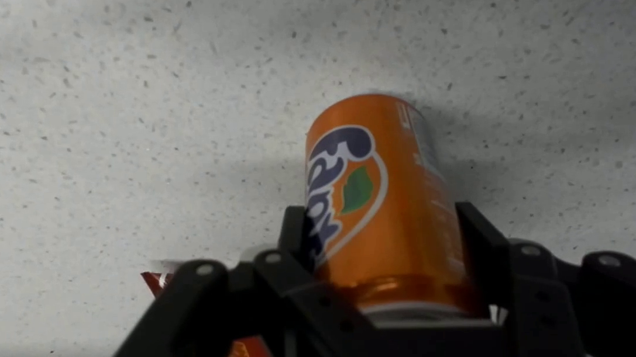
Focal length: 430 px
**Question:** Find the distance between point x=292, y=122 and the camera.
A) 10.7 cm
B) 18.3 cm
**Answer:** B)

**Question:** Depth to the can located at x=371, y=174, please.
A) 14.4 cm
B) 24.0 cm
C) 8.7 cm
D) 39.9 cm
**Answer:** A)

**Question:** Estimate the distance between the camera and point x=120, y=86.
A) 3.5 cm
B) 6.0 cm
C) 17.4 cm
D) 10.2 cm
**Answer:** C)

